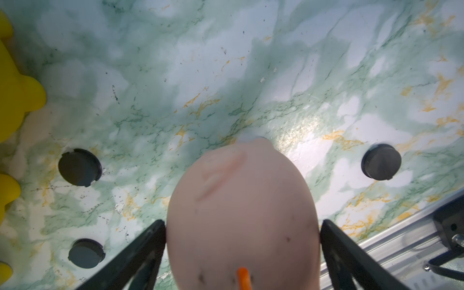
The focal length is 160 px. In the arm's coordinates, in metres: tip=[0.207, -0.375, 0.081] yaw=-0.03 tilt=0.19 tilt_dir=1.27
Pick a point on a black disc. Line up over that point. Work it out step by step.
Black disc: at (380, 163)
Where the gripper would land: (239, 228)
Offset right in the image: about 0.141 m
Offset up in the image: about 0.006 m
Image right, in the arm's axes = (cos(yaw), sin(yaw)) = (cos(-0.03), sin(-0.03)) = (1.000, -0.030)
Image up, in the arm's axes = (-sin(yaw), cos(yaw)) = (0.030, 1.000)
Move = offset right * image right + offset up * image up = 0.141 * (1.000, -0.030) + 0.006 * (0.030, 1.000) = (0.141, 0.002) m
Goal = tip + move = (0.207, -0.375) + (0.141, 0.002) = (0.348, -0.373) m
Distance to move = sqrt(0.141^2 + 0.002^2) = 0.141 m
Lined up before the move (within 0.02 m)? 0.141 >= 0.02, so no
